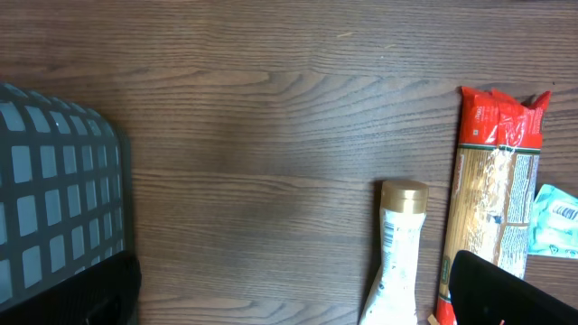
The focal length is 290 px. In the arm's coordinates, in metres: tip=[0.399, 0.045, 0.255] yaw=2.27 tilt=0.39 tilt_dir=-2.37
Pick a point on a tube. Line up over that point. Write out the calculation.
Tube: pixel (390, 305)
Where the gripper would land: (296, 177)
Offset right in the picture ~ 0.106 m
Offset up in the picture ~ -0.137 m
Picture right, in the arm's axes = (cos(yaw), sin(yaw)) = (cos(2.27), sin(2.27)) = (-0.644, 0.765)
Picture up, in the arm's axes = (-sin(yaw), cos(yaw)) = (-0.765, -0.644)
Move = offset right * picture right + offset up * picture up = 0.106 * (-0.644, 0.765) + (-0.137) * (-0.765, -0.644) = (0.037, 0.169) m
Goal = tip + move = (0.399, 0.045) + (0.037, 0.169) = (0.436, 0.214) m
Distance to move = sqrt(0.037**2 + 0.169**2) = 0.173 m
Lined up already (within 0.02 m)? 0.173 >= 0.02, so no
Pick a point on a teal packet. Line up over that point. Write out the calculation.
Teal packet: pixel (553, 236)
Where the gripper would land: (296, 177)
Offset right in the picture ~ 0.291 m
Offset up in the picture ~ -0.061 m
Picture right, in the arm's axes = (cos(yaw), sin(yaw)) = (cos(2.27), sin(2.27)) = (-0.644, 0.765)
Picture up, in the arm's axes = (-sin(yaw), cos(yaw)) = (-0.765, -0.644)
Move = offset right * picture right + offset up * picture up = 0.291 * (-0.644, 0.765) + (-0.061) * (-0.765, -0.644) = (-0.141, 0.262) m
Goal = tip + move = (0.399, 0.045) + (-0.141, 0.262) = (0.258, 0.307) m
Distance to move = sqrt((-0.141)**2 + 0.262**2) = 0.298 m
Lined up already (within 0.02 m)? 0.298 >= 0.02, so no
